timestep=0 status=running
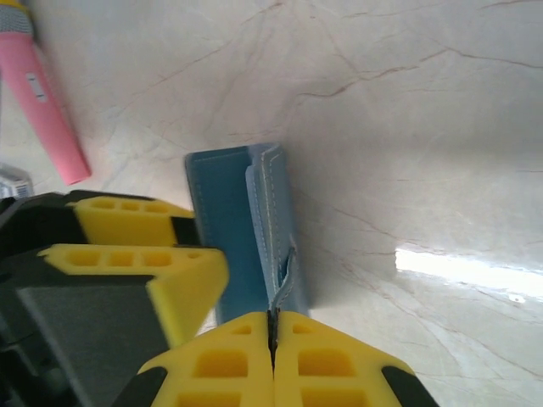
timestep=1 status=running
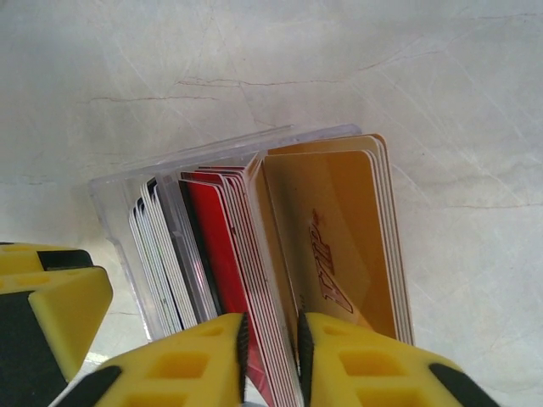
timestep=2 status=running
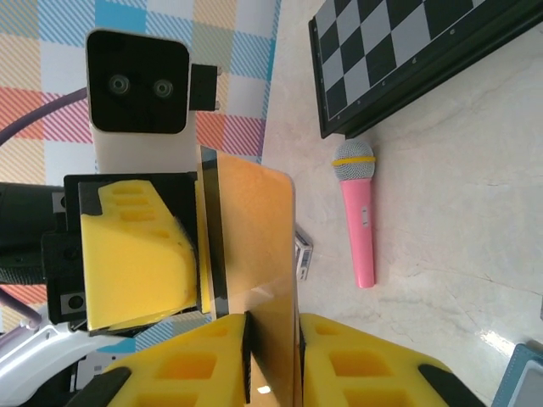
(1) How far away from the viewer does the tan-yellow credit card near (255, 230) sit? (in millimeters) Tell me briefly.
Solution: 86 millimeters, roughly.
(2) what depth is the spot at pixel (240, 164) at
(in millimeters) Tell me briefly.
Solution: It's about 90 millimeters away.
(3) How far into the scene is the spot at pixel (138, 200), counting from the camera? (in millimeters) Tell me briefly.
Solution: Looks like 115 millimeters.
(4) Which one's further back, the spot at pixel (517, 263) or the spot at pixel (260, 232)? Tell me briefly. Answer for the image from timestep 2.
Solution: It would be the spot at pixel (517, 263).
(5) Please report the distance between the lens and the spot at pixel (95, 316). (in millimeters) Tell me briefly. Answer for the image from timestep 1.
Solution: Approximately 130 millimeters.
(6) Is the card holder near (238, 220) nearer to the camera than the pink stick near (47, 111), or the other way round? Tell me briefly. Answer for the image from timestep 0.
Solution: The nearer one is the card holder.
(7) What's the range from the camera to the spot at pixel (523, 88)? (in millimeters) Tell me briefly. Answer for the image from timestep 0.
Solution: 119 millimeters from the camera.
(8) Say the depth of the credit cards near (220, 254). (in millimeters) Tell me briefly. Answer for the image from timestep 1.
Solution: Looks like 103 millimeters.
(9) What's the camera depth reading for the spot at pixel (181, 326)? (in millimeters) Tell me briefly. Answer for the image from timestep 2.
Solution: Around 830 millimeters.
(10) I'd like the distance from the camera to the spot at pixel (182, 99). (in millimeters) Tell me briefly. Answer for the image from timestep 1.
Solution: Approximately 156 millimeters.
